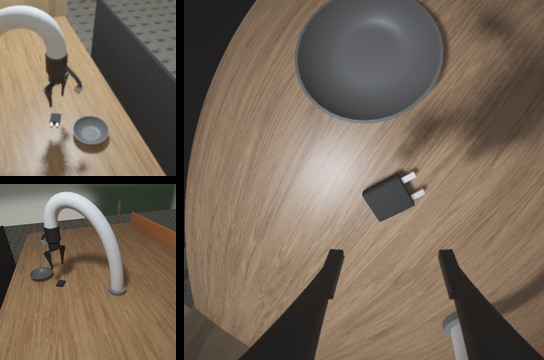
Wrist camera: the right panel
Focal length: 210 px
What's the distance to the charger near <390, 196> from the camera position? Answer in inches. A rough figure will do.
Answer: 8in
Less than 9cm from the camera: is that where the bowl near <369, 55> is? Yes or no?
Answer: No
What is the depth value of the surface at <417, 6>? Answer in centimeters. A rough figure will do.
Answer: 13cm
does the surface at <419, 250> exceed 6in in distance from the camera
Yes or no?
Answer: Yes
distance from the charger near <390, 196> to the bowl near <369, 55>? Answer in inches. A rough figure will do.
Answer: 6in
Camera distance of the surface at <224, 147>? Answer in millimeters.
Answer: 239mm
